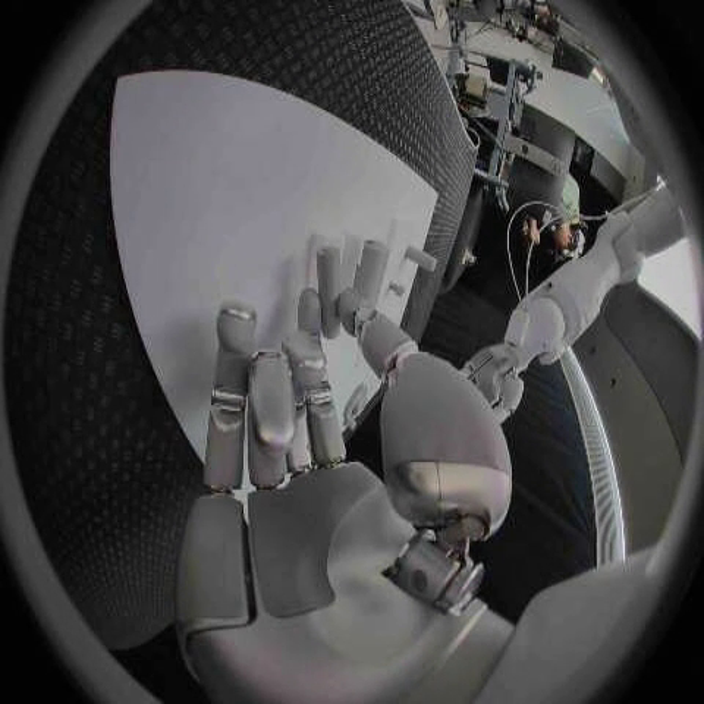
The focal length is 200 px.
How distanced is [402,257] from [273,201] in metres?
0.208

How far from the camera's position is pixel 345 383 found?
0.962ft

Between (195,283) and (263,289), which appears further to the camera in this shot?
(263,289)

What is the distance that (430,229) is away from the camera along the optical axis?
330mm

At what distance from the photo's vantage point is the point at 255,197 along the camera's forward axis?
8.5 cm

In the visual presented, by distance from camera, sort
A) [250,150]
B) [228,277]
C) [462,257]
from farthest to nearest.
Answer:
[462,257], [228,277], [250,150]

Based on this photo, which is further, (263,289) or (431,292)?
(431,292)

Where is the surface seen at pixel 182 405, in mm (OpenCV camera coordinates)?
(-101, 27, 95)

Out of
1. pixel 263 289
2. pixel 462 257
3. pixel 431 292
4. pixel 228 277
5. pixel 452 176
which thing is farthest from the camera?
pixel 462 257

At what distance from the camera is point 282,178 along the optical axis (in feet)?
0.298

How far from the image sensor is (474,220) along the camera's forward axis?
1141 millimetres

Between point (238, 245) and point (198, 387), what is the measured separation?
73 millimetres

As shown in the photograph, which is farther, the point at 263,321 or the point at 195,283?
the point at 263,321

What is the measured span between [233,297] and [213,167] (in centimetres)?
5.7

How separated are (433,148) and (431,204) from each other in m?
0.078

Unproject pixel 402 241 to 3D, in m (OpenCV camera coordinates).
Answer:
(0.074, -0.115, 0.238)

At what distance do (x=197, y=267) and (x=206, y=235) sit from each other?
0.013 m

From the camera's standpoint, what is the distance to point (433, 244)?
38.5 cm

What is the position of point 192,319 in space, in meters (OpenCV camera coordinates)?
(-0.081, -0.013, 0.085)

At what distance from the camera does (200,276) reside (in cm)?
8.0

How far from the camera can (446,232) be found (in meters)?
0.443

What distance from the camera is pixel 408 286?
348 mm

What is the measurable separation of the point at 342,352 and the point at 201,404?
16.4 cm
